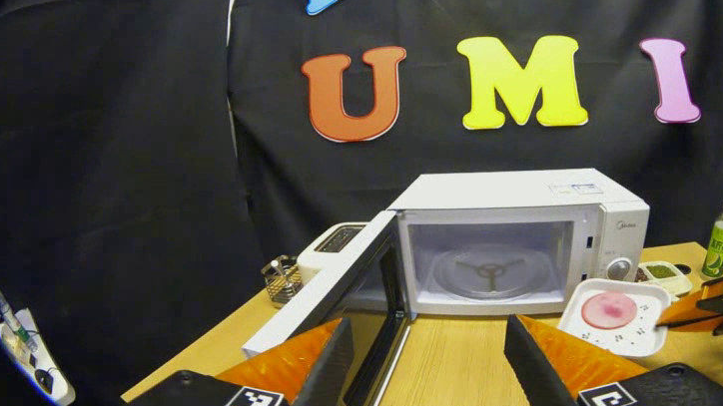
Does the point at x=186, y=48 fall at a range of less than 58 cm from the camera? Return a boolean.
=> false
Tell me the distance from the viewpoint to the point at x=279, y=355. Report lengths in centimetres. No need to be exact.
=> 12 cm
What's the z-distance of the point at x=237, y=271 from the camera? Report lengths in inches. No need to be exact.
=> 38 in
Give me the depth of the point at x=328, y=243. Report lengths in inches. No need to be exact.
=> 22 in
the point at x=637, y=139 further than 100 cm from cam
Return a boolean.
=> false
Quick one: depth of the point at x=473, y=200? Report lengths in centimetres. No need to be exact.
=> 45 cm
